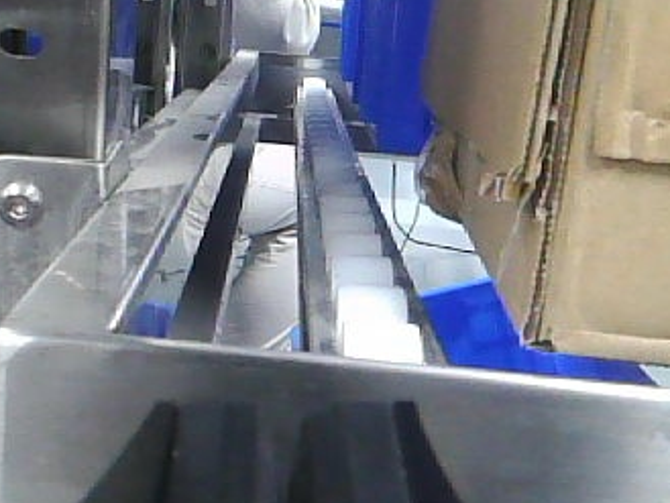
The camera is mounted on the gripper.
**Question:** Along the viewing direction, how far away is the surface at (398, 35), in centimeters? Roughly is fine. Answer in a sentence.
**Answer:** Relative to the camera, the surface at (398, 35) sits at a depth of 66 cm.

**Question:** Along the viewing direction, how far away is the surface at (375, 123), in centimeters? Roughly is fine. Answer in a sentence.
**Answer:** Relative to the camera, the surface at (375, 123) sits at a depth of 65 cm.

**Question:** Along the viewing direction, how far away is the surface at (359, 461), in centimeters? Roughly is fine. Answer in a sentence.
**Answer:** Relative to the camera, the surface at (359, 461) sits at a depth of 9 cm.

**Question:** Along the viewing direction, how far away is the surface at (605, 237), in centimeters? Roughly is fine. Answer in a sentence.
**Answer:** Relative to the camera, the surface at (605, 237) sits at a depth of 26 cm.

**Question:** Along the viewing direction, how far away is the surface at (628, 84), in centimeters? Roughly is fine. Answer in a sentence.
**Answer:** Relative to the camera, the surface at (628, 84) sits at a depth of 24 cm.

